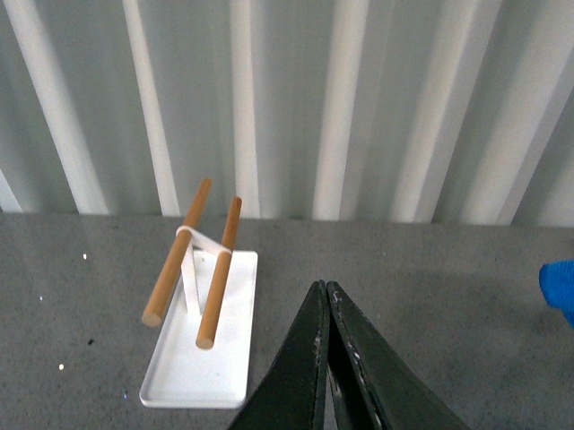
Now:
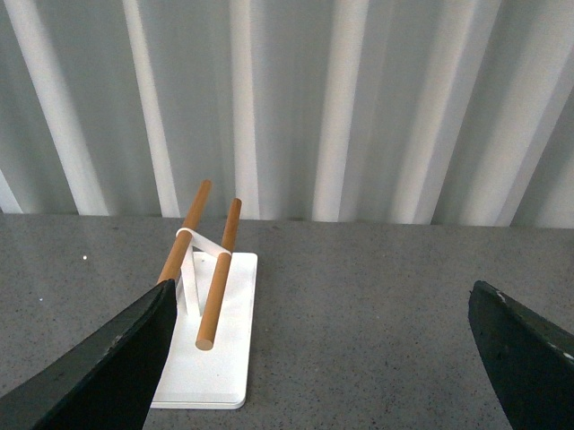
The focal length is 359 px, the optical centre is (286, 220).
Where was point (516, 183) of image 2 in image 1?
[516, 181]
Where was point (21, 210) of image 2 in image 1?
[21, 209]
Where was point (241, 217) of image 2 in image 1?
[242, 215]
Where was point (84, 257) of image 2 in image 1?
[84, 256]
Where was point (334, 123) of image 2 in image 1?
[334, 121]
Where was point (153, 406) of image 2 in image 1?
[154, 405]
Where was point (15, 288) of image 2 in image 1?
[15, 287]
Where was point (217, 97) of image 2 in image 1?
[217, 95]
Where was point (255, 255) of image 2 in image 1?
[255, 254]
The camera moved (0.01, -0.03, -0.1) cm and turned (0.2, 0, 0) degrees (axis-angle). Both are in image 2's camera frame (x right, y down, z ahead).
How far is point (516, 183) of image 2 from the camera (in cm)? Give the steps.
Same point in image 1: (516, 181)
Lens distortion: small
Corrected for the turn = (516, 181) rotated by (-0.2, 0, 0) degrees = (516, 182)
Disparity in y = 182 - 183 = -1 px, too small to triangulate
Estimated depth: about 62.8 cm
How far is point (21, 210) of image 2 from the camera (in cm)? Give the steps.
Same point in image 1: (21, 209)
Lens distortion: small
Corrected for the turn = (21, 209) rotated by (-0.2, 0, 0) degrees = (21, 210)
Disparity in x = 21 - 21 = 0 px, too small to triangulate
Estimated depth: about 67.8 cm
